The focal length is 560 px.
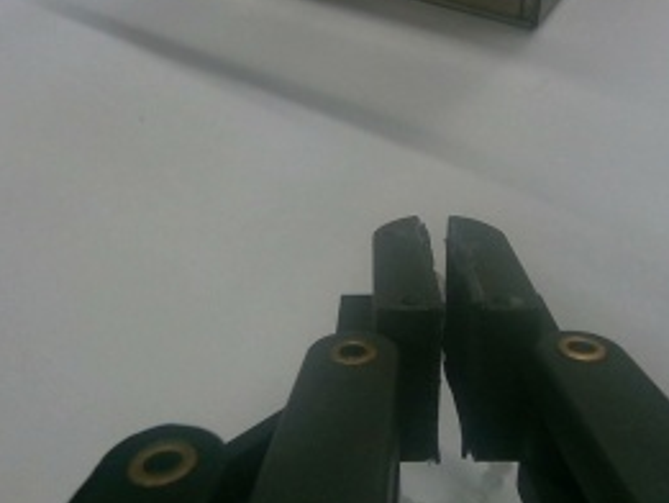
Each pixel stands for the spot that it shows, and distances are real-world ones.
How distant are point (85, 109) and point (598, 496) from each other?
0.901ft

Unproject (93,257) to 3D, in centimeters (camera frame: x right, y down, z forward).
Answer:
(-8.9, 0.3, 21.8)

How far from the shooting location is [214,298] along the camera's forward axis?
0.198 meters

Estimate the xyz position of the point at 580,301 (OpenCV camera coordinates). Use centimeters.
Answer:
(8.0, 1.6, 17.3)

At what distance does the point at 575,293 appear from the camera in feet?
0.573

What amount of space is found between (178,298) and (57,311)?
4.3 cm

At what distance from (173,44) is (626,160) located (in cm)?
22.1

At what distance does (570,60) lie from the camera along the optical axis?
0.239m

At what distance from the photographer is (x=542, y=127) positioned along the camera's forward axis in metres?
0.219

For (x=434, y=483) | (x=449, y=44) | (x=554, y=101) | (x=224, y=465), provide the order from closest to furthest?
(x=224, y=465), (x=434, y=483), (x=554, y=101), (x=449, y=44)

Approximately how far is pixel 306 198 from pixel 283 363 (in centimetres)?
6.8

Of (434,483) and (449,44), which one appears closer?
(434,483)

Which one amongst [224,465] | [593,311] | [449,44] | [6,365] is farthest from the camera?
[449,44]

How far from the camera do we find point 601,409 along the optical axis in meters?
0.059

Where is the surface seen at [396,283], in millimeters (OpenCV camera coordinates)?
(10, 5, 85)

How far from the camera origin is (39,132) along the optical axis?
0.267m

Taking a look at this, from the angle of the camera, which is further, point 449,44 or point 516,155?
point 449,44

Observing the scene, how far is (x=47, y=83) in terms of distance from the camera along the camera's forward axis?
288 millimetres

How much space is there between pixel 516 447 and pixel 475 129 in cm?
16.8

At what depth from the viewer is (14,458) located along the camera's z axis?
176 millimetres

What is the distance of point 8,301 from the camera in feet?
0.696

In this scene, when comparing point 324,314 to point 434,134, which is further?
point 434,134

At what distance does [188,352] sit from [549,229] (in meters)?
0.130
